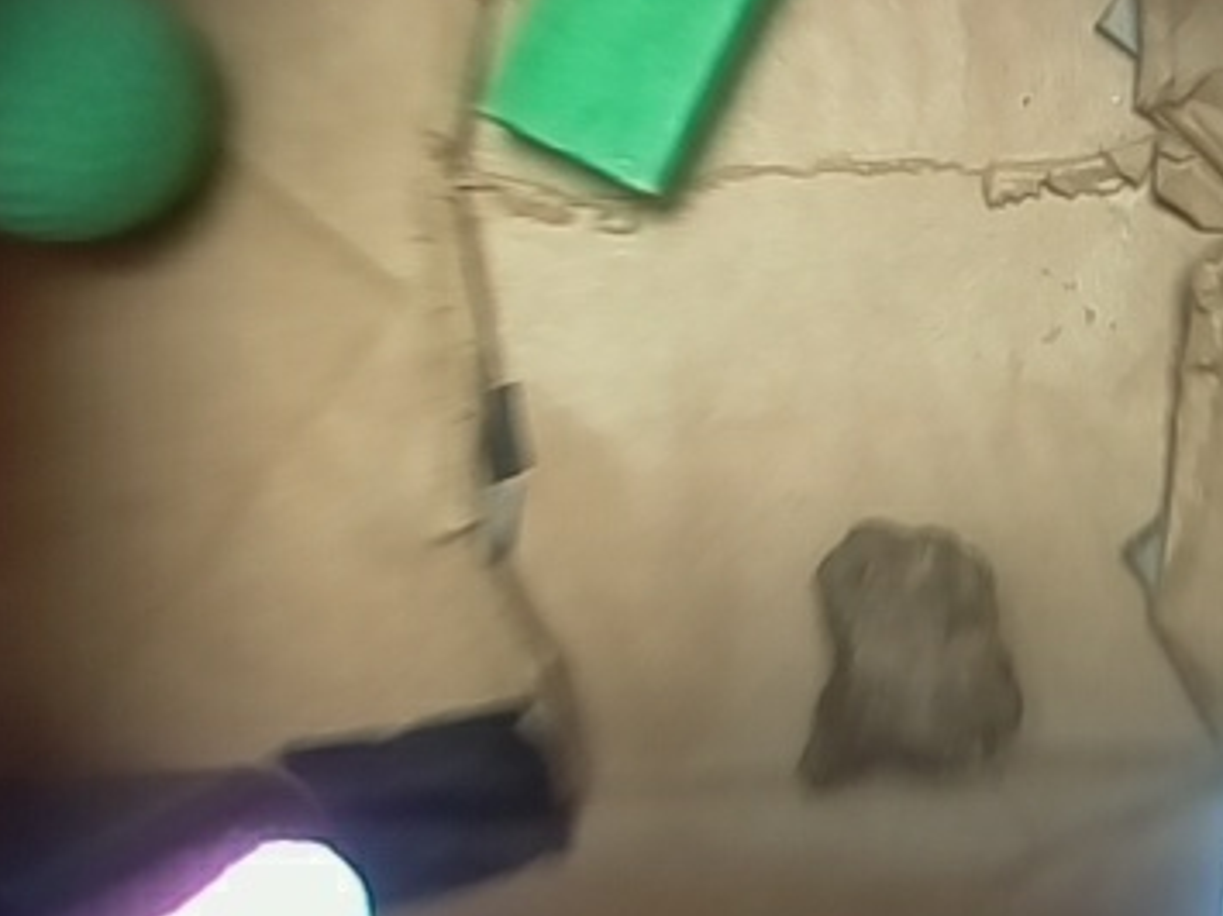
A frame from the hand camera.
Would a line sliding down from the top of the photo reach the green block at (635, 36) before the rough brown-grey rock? yes
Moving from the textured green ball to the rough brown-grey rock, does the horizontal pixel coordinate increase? yes
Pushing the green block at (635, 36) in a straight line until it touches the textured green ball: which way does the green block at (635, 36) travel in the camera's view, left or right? left
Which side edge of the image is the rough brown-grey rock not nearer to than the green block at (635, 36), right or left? left
